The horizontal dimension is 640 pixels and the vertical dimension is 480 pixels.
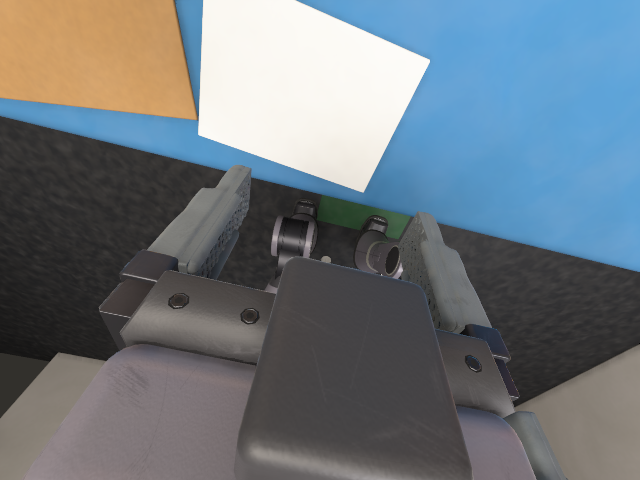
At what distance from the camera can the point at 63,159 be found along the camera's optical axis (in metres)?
1.052

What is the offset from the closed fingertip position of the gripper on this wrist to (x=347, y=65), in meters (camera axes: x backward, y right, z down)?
(-0.014, 0.011, -0.094)

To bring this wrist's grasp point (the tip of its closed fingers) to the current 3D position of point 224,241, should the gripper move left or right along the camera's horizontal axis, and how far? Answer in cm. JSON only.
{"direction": "left", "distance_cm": 5.0}

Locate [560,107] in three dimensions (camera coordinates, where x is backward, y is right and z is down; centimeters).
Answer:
(-17.7, 16.0, -8.8)

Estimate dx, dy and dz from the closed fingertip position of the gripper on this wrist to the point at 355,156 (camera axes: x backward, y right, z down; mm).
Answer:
(-51, 21, -47)

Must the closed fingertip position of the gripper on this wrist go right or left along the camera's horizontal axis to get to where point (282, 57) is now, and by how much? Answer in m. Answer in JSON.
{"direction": "left", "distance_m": 0.030}

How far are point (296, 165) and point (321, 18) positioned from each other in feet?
0.308

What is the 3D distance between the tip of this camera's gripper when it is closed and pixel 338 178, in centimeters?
7.2

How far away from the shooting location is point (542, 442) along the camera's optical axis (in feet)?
0.430

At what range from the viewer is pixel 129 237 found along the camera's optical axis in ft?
4.237

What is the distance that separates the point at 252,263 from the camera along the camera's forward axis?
4.375 feet

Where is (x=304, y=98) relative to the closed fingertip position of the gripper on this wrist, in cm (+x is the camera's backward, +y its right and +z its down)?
(-2.8, -1.7, -8.0)

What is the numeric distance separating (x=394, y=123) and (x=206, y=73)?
133mm

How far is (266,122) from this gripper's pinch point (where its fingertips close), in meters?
0.092

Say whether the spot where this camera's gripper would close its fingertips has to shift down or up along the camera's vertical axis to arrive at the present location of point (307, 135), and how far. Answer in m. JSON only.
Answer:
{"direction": "up", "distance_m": 0.061}

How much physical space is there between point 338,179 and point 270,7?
117mm

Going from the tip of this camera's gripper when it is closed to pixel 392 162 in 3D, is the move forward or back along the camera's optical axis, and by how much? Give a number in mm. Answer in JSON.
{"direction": "forward", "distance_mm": 53}

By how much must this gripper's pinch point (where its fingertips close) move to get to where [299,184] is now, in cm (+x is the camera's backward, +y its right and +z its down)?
(-7.4, -2.4, -3.0)

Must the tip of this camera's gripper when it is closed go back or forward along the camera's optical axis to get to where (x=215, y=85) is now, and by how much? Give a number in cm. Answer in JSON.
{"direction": "forward", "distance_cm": 2.8}

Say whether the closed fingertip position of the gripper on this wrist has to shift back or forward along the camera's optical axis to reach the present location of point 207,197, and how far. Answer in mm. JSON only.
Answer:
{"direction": "back", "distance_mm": 42}
